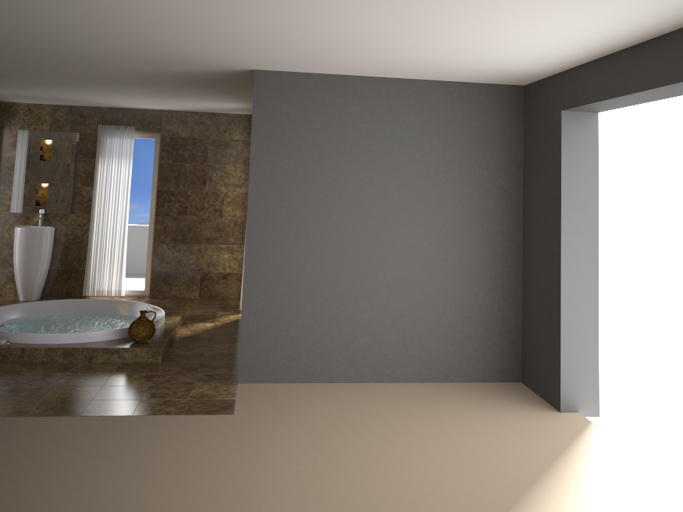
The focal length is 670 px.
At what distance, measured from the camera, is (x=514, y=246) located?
581 cm

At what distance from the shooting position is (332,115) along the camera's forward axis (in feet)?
18.1

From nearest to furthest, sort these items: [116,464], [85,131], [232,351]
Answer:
[116,464], [232,351], [85,131]

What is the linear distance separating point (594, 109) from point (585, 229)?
90 cm

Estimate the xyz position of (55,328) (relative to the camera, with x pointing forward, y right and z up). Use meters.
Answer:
(6.93, -2.78, -0.67)

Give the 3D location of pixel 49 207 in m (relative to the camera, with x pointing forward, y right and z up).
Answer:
(8.98, -3.81, 0.65)

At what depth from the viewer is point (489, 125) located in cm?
568

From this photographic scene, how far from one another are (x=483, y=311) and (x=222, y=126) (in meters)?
4.86

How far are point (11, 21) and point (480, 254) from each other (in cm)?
393

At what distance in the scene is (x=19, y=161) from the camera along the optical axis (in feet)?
29.1

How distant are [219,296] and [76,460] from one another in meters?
5.29

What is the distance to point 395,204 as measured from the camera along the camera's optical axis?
18.6ft

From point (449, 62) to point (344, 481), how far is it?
279cm

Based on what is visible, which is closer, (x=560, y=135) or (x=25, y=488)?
(x=25, y=488)

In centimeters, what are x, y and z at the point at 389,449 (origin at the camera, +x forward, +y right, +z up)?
(442, 30, -114)

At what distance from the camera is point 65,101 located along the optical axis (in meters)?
8.37

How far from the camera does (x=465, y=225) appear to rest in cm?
574

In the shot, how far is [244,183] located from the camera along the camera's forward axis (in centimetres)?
925

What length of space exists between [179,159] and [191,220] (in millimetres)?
834

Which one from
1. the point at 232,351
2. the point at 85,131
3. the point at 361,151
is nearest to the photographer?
the point at 361,151

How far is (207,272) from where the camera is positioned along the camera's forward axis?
30.6 ft

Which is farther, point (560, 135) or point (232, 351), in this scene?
point (232, 351)
